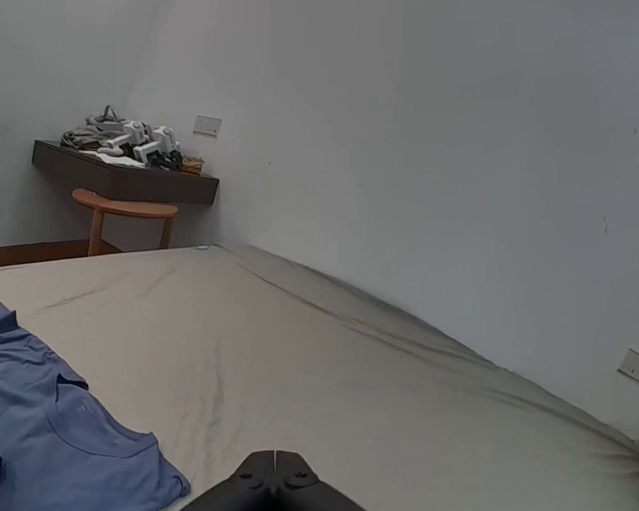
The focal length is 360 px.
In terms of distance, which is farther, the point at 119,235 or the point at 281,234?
the point at 119,235

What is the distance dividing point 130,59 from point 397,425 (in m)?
2.421

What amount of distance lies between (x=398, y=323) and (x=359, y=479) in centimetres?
78.8

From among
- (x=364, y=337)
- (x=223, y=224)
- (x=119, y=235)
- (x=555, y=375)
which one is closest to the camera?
(x=364, y=337)

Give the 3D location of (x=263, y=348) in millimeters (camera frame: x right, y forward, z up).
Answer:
(-125, 771, -208)

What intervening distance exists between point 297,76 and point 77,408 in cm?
153.6

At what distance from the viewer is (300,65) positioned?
1.493 meters

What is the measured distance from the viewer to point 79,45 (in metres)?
1.526

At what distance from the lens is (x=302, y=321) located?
0.987 meters

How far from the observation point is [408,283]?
1358 mm

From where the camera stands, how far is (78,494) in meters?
0.276

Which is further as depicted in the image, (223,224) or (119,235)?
(119,235)

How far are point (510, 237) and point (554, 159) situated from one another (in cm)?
34.1

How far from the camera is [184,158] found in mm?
1612

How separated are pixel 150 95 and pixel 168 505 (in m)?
2.209

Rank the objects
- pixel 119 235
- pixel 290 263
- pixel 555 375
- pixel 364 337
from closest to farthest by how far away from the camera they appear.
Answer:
pixel 364 337
pixel 555 375
pixel 290 263
pixel 119 235

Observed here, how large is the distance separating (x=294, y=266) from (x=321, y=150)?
503 mm

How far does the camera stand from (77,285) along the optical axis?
73.1 centimetres

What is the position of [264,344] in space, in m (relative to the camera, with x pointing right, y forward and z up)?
(-0.125, 0.792, -0.205)

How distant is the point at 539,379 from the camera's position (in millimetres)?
1147

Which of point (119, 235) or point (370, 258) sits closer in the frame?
point (370, 258)

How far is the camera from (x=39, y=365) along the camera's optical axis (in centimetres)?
43.4

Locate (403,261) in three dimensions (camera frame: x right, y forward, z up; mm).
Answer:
(325, 1364, -19)
